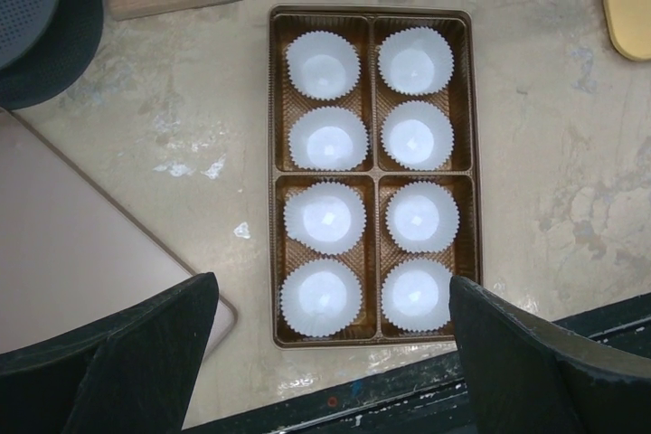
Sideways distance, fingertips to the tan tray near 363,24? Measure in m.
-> 0.020m right
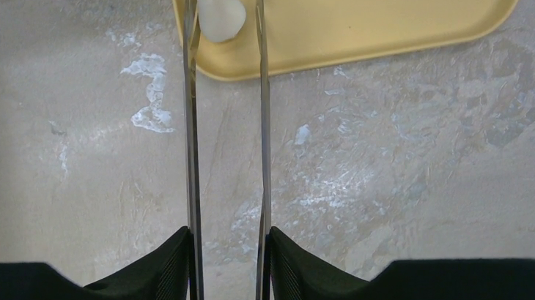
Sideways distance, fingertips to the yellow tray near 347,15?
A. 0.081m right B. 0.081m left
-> A
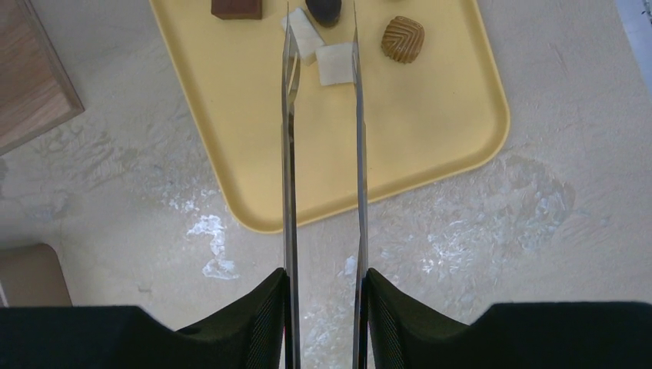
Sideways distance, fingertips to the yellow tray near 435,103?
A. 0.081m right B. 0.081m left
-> A
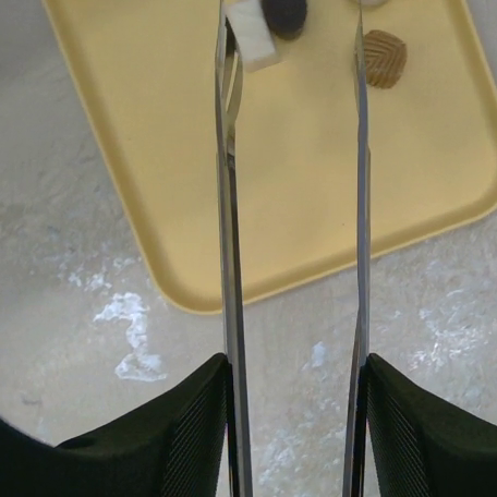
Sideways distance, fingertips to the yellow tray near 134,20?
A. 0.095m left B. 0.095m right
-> A
